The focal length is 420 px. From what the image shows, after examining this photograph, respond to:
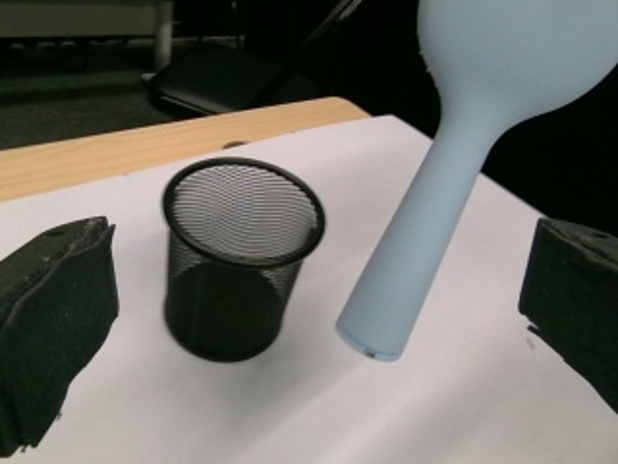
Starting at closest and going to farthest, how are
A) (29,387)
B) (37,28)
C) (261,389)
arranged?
(29,387) → (261,389) → (37,28)

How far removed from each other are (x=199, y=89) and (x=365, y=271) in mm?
925

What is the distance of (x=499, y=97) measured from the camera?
14.7cm

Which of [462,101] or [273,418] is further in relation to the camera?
[273,418]

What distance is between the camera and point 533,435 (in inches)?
11.31

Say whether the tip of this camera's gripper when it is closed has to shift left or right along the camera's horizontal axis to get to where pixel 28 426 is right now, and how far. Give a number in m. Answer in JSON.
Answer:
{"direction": "left", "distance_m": 0.048}

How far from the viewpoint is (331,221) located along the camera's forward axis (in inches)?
15.66

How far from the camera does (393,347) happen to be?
0.526ft

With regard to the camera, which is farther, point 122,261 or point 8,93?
point 8,93

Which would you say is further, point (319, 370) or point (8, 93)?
point (8, 93)

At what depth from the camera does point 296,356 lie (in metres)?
0.28

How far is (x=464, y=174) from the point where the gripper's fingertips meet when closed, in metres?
0.07

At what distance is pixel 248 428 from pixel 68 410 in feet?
0.32

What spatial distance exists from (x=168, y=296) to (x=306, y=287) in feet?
0.37

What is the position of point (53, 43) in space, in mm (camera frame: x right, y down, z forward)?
(-1144, -842, 1813)

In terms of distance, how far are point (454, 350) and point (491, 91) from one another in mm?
230

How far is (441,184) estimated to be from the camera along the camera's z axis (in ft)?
0.50

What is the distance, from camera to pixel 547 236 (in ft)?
0.29

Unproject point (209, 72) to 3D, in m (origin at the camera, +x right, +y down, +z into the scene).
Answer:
(-0.253, -0.405, 1.053)

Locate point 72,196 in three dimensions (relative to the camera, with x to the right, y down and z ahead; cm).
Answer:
(-19.5, -2.9, 33.6)

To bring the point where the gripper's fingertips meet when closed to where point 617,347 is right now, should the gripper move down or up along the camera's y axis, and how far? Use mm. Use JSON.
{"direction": "down", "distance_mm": 18}

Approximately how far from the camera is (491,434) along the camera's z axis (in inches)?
11.00

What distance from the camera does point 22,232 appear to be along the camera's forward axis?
298mm

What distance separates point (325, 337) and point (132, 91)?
1.75 meters

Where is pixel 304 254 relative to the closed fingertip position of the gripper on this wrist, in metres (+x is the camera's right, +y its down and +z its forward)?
(-0.008, 0.009, 0.105)

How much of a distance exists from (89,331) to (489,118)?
5.55 inches

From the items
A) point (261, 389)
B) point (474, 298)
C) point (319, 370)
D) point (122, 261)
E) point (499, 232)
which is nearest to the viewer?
point (261, 389)
